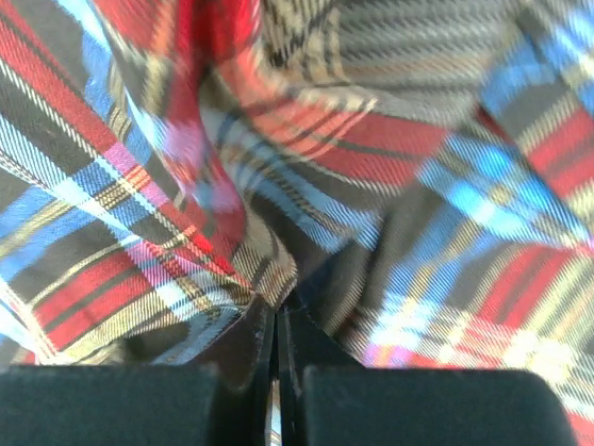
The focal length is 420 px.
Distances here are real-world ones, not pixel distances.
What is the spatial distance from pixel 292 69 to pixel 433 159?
4.9 cm

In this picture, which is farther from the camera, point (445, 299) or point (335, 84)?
point (445, 299)

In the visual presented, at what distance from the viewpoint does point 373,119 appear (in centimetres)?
12.0

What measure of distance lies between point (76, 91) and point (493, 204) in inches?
5.22

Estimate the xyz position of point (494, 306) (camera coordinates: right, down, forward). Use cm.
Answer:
(6.8, 2.9, 14.5)

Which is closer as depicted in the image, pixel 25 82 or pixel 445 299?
pixel 25 82

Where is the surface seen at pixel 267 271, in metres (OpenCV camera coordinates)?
(-0.010, 0.016, 0.136)

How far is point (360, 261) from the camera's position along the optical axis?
139mm

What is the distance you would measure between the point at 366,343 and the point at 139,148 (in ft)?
0.33

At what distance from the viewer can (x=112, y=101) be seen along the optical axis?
124mm

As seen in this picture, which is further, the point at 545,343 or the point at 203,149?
the point at 545,343

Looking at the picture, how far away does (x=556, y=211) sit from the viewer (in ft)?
0.42

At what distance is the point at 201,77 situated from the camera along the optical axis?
0.393 ft

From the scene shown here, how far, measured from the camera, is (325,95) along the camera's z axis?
4.65 inches

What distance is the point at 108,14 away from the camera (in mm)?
111

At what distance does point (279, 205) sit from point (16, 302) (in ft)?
0.36

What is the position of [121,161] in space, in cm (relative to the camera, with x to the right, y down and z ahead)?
(-5.6, -2.0, 13.1)

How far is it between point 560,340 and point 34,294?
19.1 cm

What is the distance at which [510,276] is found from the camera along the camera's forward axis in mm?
142

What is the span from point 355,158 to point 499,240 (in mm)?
56

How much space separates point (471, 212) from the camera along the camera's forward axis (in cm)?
13.4
